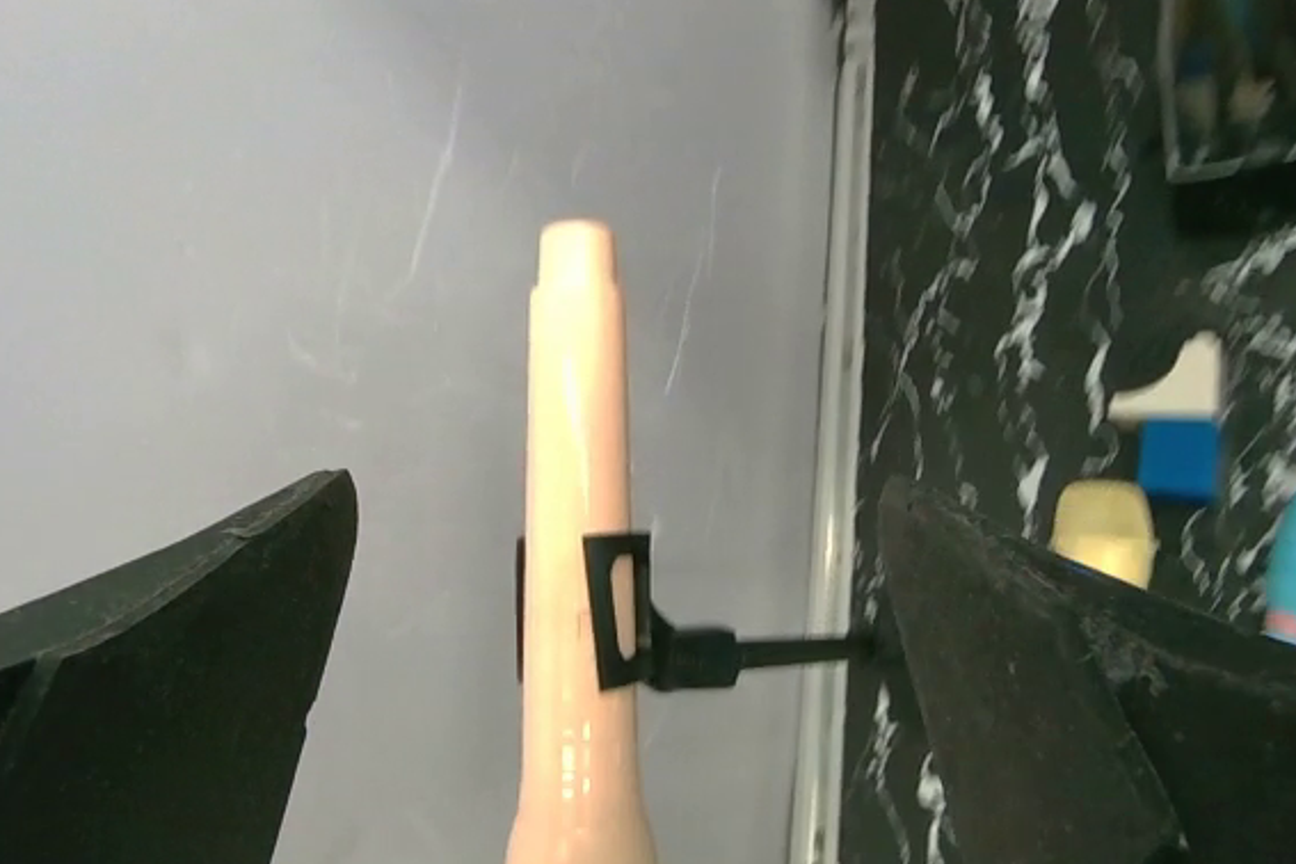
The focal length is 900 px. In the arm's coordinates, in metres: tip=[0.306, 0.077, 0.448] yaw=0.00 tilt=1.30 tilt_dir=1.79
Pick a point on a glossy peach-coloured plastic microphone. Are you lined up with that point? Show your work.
Glossy peach-coloured plastic microphone: at (581, 851)
Spot straight below the gripper: (1125, 643)
Error right in the image ≈ -0.087 m
Error up in the image ≈ -0.071 m
Image right, in the arm's axes = (cos(yaw), sin(yaw)) = (cos(0.00), sin(0.00)) = (1.000, 0.000)
Image up, in the arm's axes = (-sin(yaw), cos(yaw)) = (0.000, 1.000)
Move = error right * image right + error up * image up = -0.087 * (1.000, 0.000) + (-0.071) * (0.000, 1.000) = (-0.087, -0.071) m
Target = tip + move = (0.306, 0.077) + (-0.087, -0.071) = (0.219, 0.006) m
Length of the move = sqrt((-0.087)^2 + (-0.071)^2) = 0.112 m
Lined up (within 0.02 m)? 0.112 >= 0.02, so no
